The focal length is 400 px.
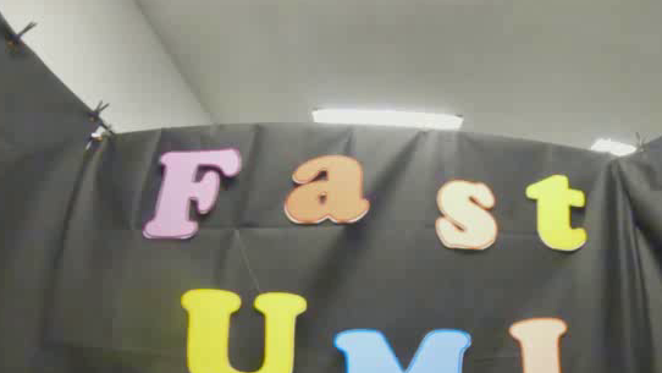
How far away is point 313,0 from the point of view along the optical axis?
7.641ft

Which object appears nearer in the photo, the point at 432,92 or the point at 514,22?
the point at 514,22

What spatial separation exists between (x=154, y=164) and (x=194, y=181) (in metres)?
0.205

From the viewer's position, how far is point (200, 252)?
1.147 m

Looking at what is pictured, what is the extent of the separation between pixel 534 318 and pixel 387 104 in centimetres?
254.6

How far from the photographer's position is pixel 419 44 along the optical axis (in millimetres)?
2560

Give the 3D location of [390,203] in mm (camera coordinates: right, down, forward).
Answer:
(178, 58, 1175)

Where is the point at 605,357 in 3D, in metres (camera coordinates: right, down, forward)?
(0.819, 0.546, 0.849)

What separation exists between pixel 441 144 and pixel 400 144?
13.7cm

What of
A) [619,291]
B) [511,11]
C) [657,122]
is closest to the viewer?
[619,291]

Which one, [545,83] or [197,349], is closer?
[197,349]

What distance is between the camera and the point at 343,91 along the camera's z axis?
3.120 m

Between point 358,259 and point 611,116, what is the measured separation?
286.9cm

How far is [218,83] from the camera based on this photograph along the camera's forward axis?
314.3 centimetres

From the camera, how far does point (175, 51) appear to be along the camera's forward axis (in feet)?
9.129

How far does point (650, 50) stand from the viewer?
6.406ft

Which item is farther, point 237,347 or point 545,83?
point 545,83

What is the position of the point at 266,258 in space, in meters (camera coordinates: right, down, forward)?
(-0.193, 0.232, 1.130)

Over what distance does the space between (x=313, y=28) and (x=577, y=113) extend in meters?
2.183

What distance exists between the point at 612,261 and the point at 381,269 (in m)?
0.770

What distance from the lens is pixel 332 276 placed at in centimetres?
108.9

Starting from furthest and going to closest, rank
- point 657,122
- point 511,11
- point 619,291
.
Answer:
point 657,122
point 511,11
point 619,291

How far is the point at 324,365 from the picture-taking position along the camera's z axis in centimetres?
95.8
